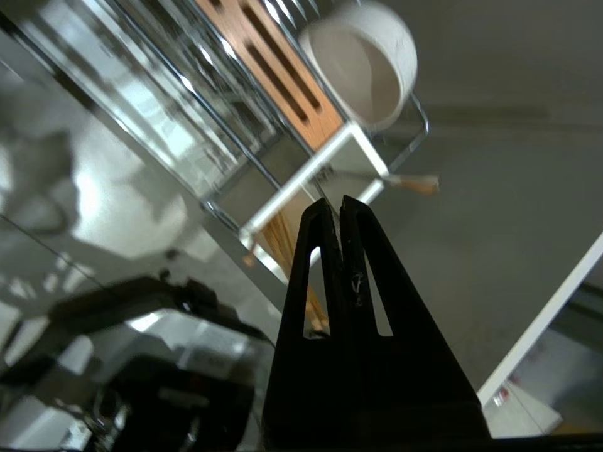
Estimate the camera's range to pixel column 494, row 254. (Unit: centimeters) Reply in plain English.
In camera coordinates, pixel column 494, row 254 has a depth of 29.7 centimeters.
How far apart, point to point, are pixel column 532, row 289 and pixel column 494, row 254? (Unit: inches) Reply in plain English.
The estimated distance from pixel column 494, row 254 to pixel column 532, row 289 is 1.8 inches.
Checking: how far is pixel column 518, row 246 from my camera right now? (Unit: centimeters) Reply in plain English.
The depth of pixel column 518, row 246 is 28.9 centimeters.
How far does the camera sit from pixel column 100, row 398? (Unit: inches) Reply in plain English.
Pixel column 100, row 398 is at a depth of 27.6 inches.
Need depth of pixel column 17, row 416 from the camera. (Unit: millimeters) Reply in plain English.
Relative to the camera, pixel column 17, row 416 sits at a depth of 660 millimeters.
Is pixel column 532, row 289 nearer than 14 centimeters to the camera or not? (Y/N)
N
